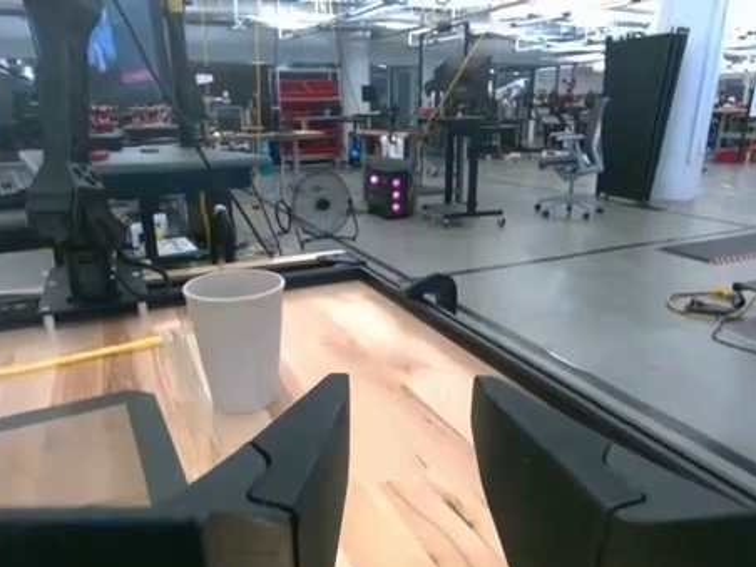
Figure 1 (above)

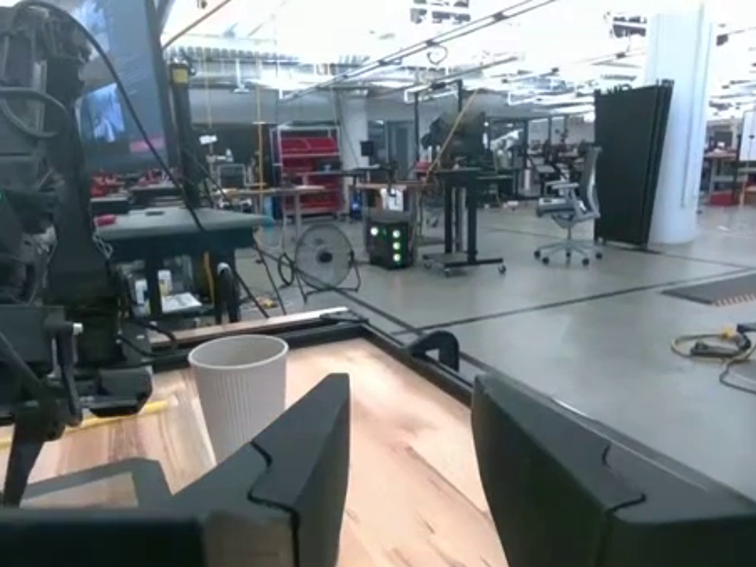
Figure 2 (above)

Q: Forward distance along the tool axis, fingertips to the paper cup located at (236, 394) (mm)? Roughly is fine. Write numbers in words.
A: Two hundred seventy-seven millimetres.
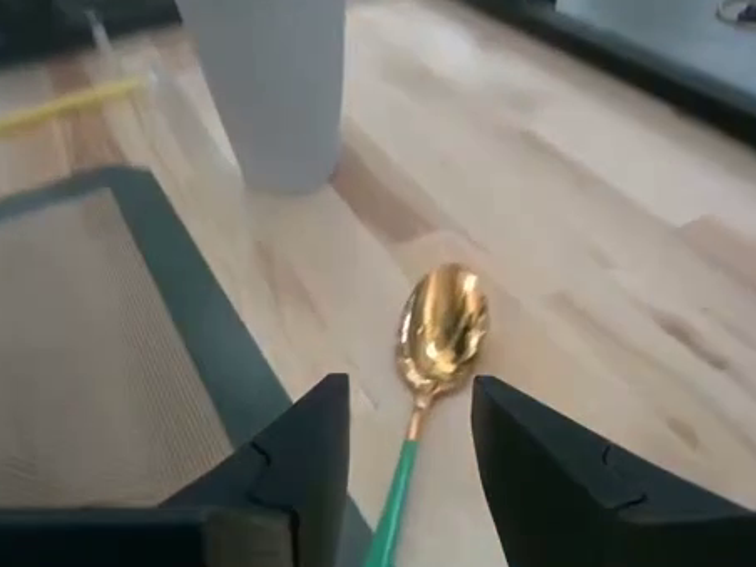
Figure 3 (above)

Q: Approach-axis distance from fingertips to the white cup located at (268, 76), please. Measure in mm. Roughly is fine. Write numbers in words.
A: One hundred sixty-four millimetres.
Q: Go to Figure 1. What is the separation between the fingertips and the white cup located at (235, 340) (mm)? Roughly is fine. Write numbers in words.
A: Three hundred thirty-five millimetres.
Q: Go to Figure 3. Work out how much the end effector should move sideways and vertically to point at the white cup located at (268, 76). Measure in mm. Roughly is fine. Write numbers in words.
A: Left fifty-two millimetres, up sixty-six millimetres.
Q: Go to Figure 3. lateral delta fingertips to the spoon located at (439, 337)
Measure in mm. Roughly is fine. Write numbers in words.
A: Right nineteen millimetres.
